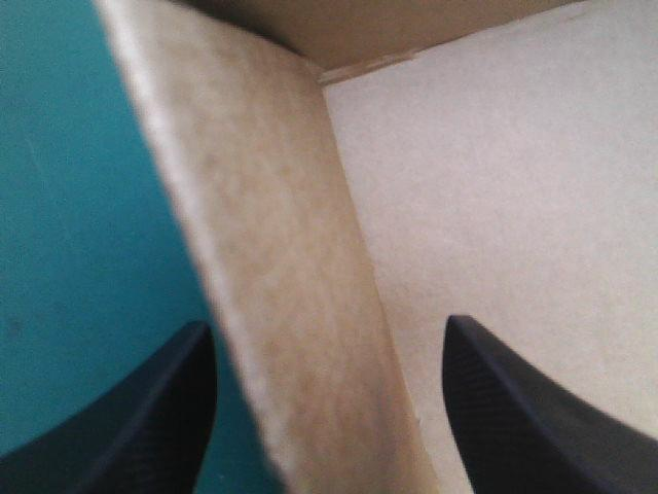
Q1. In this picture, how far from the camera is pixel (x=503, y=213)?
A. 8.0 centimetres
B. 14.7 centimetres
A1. B

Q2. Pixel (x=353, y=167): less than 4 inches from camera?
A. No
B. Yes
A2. A

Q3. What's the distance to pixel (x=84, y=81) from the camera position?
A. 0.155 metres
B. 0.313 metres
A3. A

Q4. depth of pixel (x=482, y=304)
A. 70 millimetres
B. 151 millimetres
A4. B

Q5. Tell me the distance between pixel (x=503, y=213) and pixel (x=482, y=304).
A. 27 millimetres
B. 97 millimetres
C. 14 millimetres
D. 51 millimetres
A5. A

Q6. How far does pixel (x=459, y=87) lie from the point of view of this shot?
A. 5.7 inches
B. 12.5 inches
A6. A

